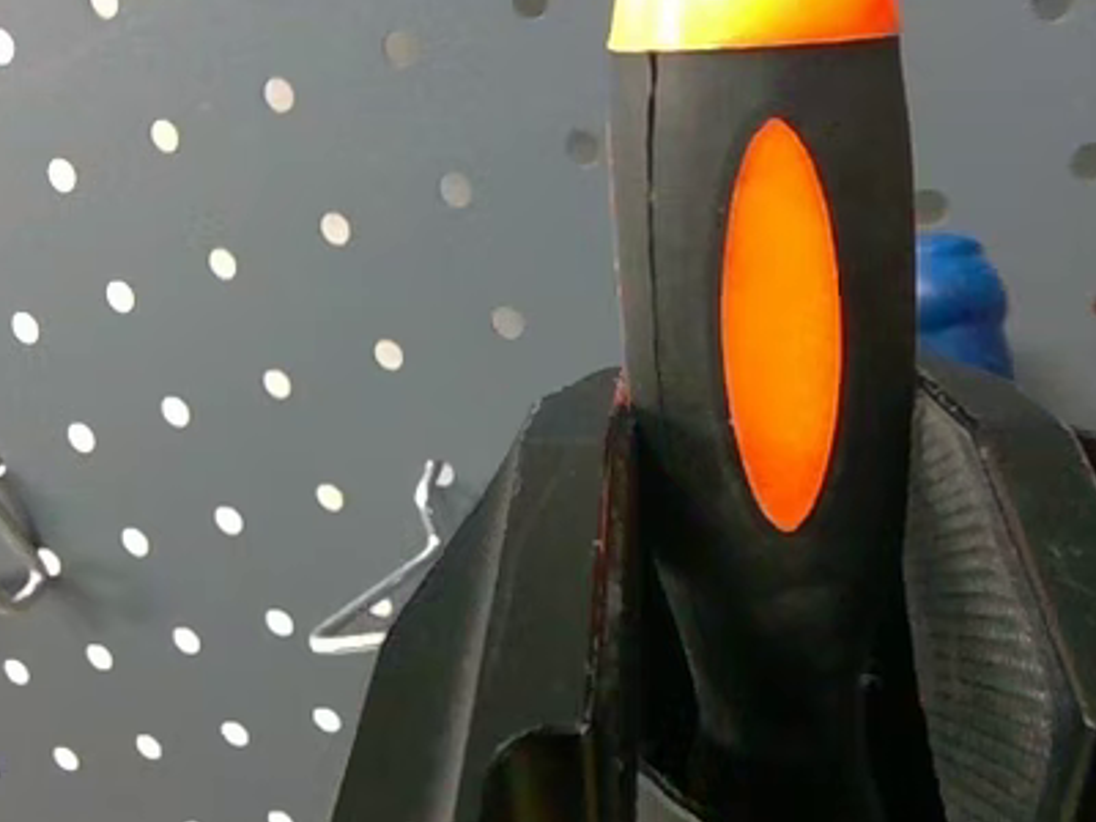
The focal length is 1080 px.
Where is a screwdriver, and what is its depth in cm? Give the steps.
Pixel: (757, 124)
Opposite edges: (631, 393), (914, 386)
Apparent size = sqrt((914 - 631)^2 + (393 - 386)^2) = 283 px
Physical size ≈ 2.3 cm
Depth = focal length * physical size / apparent size = 1080 * 2.3 / 283 = 8.8 cm
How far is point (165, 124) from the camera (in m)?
0.196
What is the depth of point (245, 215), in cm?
19.9
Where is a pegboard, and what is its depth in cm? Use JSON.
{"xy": [204, 206], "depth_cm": 19.9}
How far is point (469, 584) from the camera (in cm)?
7.0
